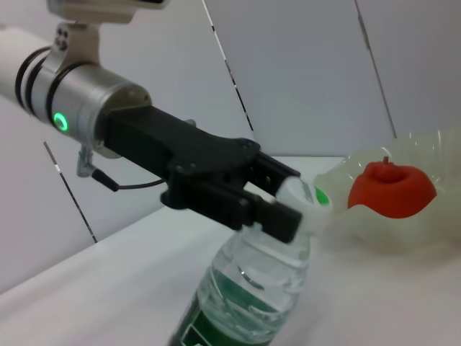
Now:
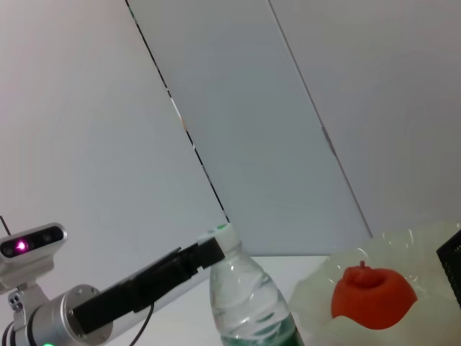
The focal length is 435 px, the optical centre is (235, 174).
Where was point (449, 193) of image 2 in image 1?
out of view
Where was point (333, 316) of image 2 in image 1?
[350, 206]
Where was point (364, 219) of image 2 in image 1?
[390, 120]
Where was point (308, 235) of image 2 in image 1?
[330, 136]
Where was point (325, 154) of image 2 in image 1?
[358, 48]
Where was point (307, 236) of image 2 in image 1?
[329, 136]
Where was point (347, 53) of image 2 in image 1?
out of view
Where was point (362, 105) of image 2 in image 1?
out of view
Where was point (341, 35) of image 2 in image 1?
out of view
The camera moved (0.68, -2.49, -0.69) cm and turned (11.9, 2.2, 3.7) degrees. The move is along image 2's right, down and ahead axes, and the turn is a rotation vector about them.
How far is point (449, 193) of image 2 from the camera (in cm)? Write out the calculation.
In image 1: out of view, so can't triangulate
Depth by eye ≈ 51.9 cm
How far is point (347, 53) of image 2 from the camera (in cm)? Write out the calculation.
In image 1: out of view, so can't triangulate
Depth by eye ≈ 55.7 cm
